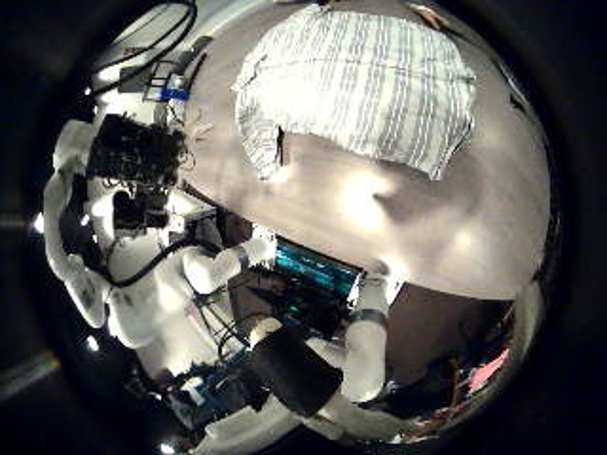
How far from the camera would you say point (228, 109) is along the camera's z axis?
42.7cm

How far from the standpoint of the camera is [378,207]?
27.6 centimetres

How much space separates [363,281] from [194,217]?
1.869 m

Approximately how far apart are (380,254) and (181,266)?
551 mm

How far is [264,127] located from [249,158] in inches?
4.96

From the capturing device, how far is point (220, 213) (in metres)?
1.951

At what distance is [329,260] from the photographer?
1.510 ft

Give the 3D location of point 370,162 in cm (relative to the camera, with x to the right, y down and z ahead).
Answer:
(14.9, -12.7, 26.2)

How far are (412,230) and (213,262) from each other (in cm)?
51.4

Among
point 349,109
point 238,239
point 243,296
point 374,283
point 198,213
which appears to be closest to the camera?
point 349,109

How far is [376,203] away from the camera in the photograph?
0.276m

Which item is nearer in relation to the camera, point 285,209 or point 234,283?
point 285,209

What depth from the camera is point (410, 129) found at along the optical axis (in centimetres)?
19.3

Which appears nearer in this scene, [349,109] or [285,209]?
[349,109]

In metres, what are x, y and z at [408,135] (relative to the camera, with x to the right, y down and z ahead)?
(0.207, -0.165, 0.197)

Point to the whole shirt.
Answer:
(370, 86)

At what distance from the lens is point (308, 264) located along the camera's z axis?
1.672 ft

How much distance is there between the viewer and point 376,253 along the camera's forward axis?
0.298m
